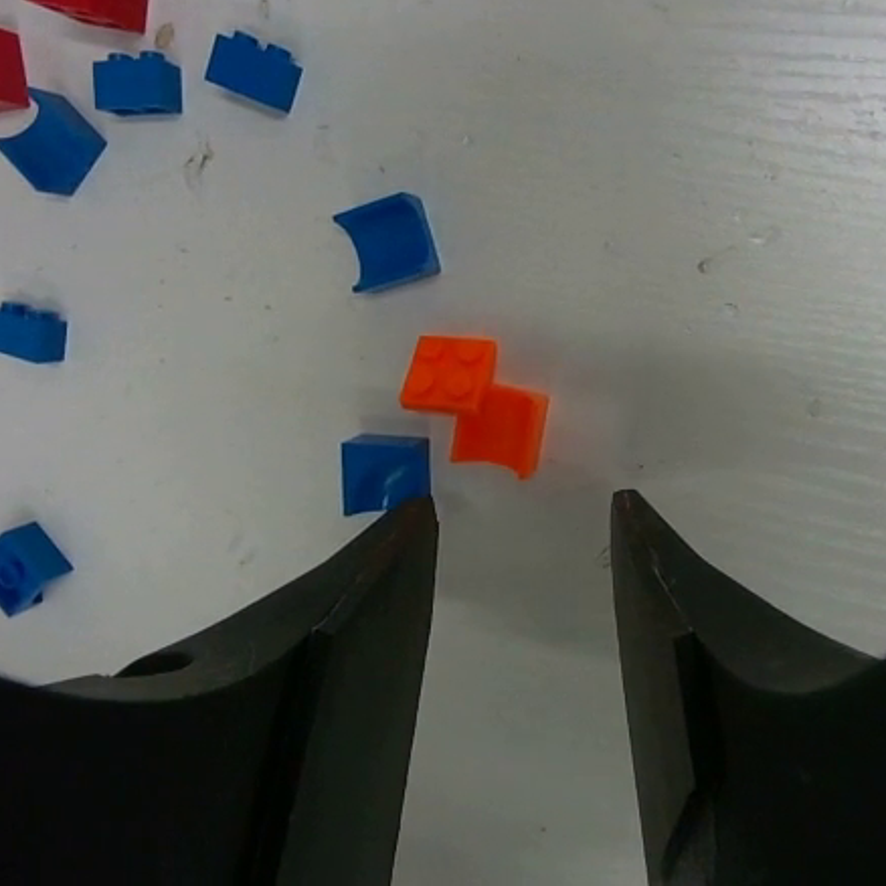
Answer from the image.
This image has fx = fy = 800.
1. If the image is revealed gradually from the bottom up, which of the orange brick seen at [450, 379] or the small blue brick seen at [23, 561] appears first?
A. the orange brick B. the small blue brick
B
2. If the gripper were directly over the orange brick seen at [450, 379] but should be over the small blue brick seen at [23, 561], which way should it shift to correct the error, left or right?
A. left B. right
A
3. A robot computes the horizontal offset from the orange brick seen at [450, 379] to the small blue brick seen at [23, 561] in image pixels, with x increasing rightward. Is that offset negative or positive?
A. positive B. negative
B
